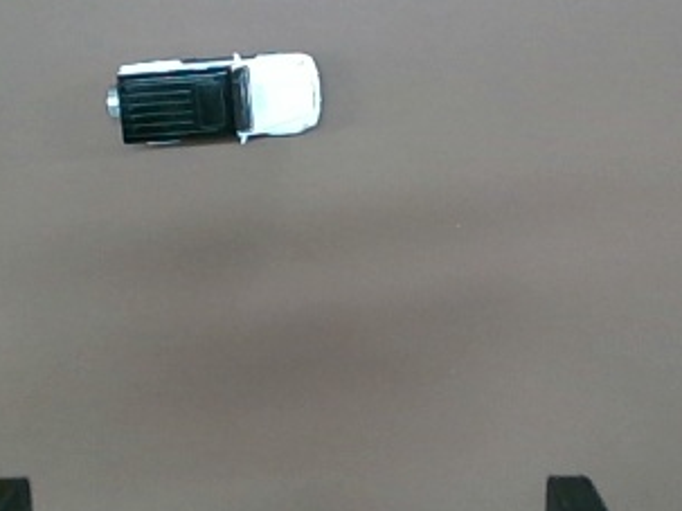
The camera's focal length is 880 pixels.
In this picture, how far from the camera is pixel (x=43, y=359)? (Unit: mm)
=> 623
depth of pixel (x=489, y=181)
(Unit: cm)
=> 59.3
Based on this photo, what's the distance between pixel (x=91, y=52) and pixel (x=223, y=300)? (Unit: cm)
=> 19.0
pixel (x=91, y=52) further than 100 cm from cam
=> No
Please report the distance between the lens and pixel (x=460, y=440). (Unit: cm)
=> 64.4
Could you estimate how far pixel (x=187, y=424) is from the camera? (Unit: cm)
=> 63.7
